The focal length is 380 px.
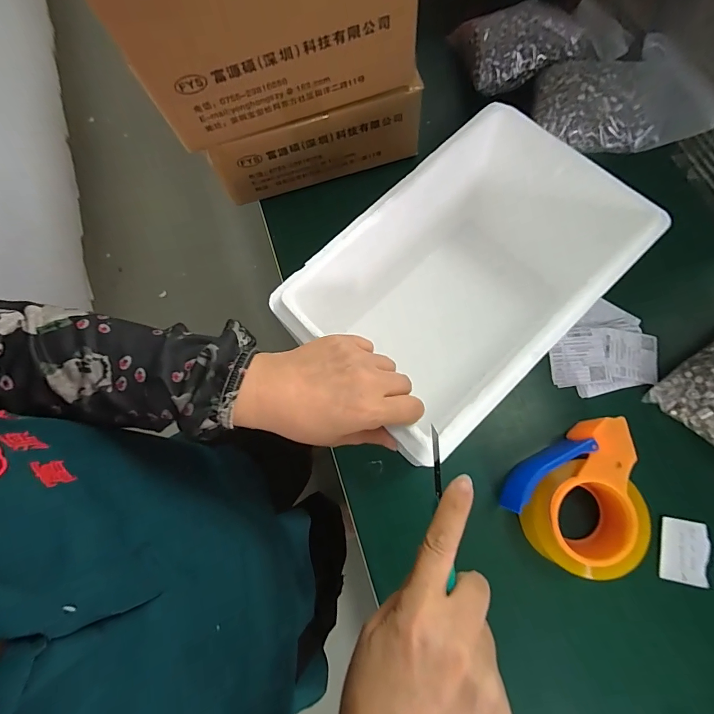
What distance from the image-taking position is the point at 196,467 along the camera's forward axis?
341 millimetres

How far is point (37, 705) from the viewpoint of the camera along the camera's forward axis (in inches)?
5.42

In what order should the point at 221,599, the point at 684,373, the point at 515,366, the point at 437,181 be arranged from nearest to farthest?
the point at 221,599, the point at 515,366, the point at 437,181, the point at 684,373

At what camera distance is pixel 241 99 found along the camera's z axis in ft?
1.278

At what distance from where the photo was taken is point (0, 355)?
0.735 feet

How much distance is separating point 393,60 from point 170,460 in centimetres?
43.9

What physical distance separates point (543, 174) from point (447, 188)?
0.089 meters

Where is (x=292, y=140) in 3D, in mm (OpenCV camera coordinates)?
(-75, -257, 459)

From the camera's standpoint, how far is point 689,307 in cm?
45.1

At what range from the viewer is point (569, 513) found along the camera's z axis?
1.319 feet

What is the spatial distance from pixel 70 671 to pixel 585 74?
2.340 ft

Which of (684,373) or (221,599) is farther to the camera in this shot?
(684,373)

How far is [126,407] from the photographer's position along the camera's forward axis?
24.4 centimetres

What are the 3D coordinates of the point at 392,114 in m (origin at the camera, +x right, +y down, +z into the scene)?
(0.043, -0.292, 0.463)

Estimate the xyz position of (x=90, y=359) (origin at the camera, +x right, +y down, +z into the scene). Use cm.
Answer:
(-16.1, 0.1, 23.6)

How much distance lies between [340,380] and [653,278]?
44.4 cm

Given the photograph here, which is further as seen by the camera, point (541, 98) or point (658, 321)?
point (541, 98)

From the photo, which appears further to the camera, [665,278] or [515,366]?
[665,278]

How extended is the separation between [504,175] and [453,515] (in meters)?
0.327

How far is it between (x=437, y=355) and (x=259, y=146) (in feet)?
1.057

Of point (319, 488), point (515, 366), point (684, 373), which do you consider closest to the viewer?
point (515, 366)

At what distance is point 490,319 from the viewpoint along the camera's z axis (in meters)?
0.432

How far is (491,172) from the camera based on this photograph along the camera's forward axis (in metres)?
0.381
